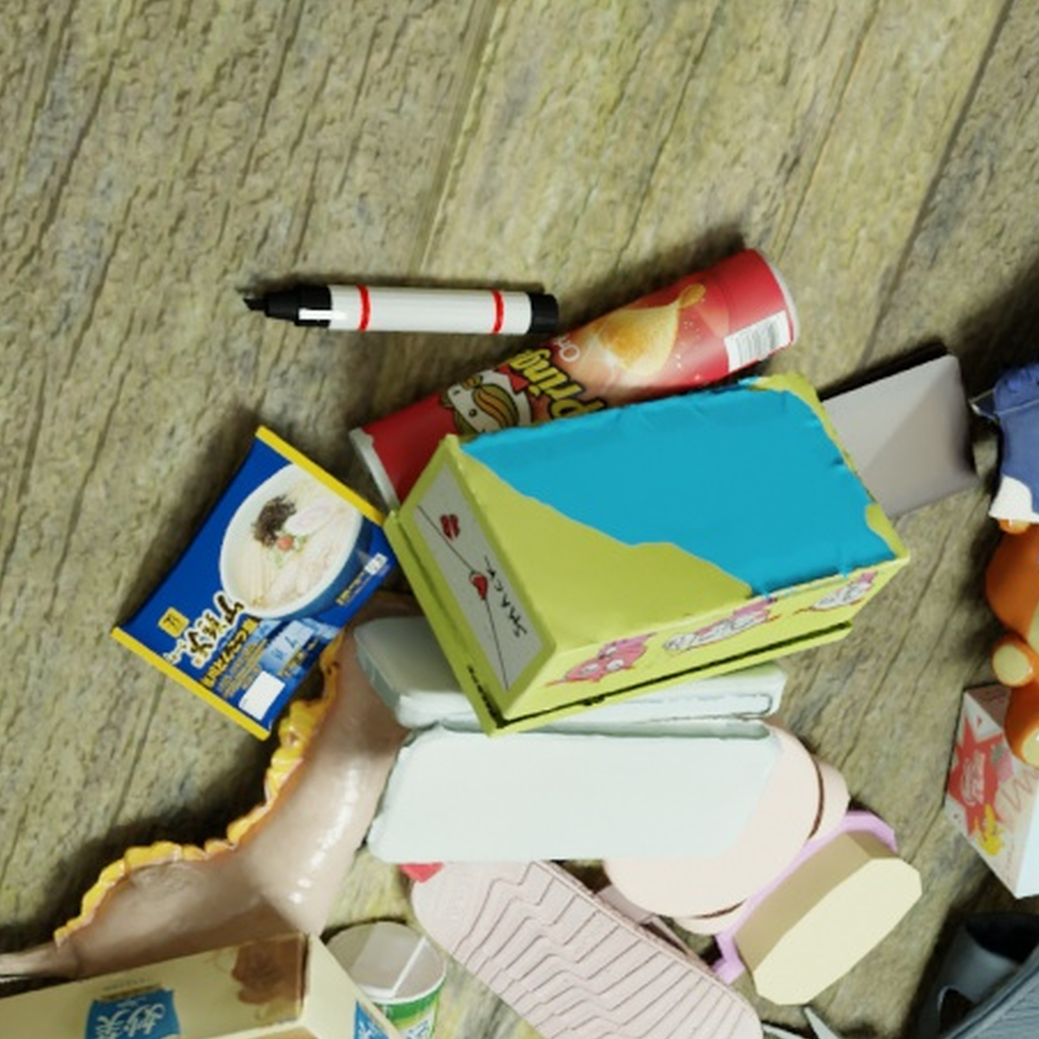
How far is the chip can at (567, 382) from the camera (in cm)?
100.4
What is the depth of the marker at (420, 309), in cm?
96.2
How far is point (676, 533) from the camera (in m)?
0.951
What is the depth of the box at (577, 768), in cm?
104.4
